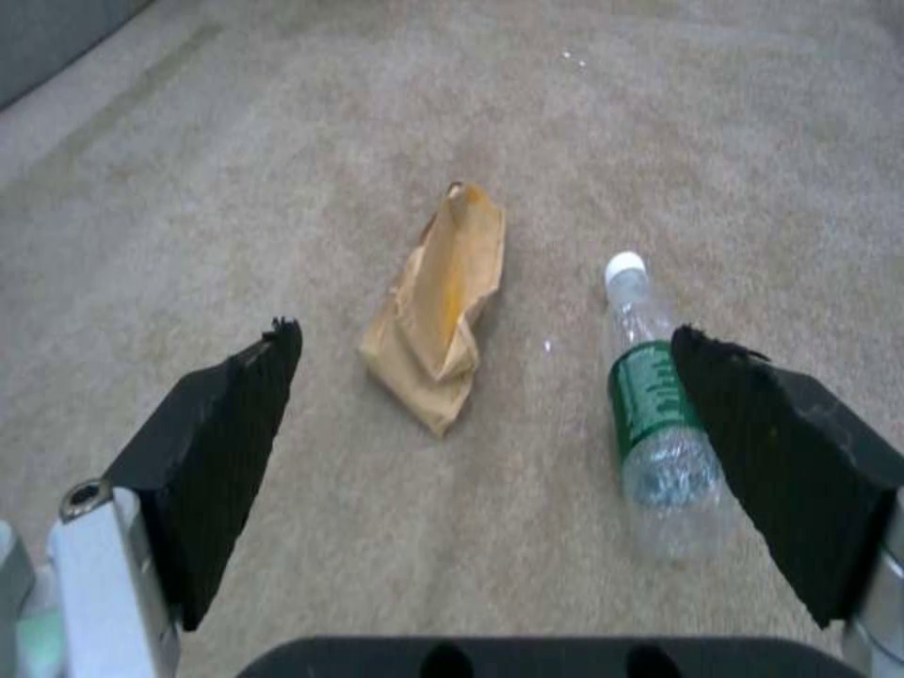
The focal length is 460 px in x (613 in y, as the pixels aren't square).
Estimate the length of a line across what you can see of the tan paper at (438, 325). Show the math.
Physical size ≈ 17.0 cm
Opposite edges: (398, 396), (503, 214)
Size in pixels = √((503 − 398)² + (396 − 214)²) = 210 px
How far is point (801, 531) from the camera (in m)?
0.084
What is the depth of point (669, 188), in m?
0.463
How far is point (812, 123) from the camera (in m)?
0.521
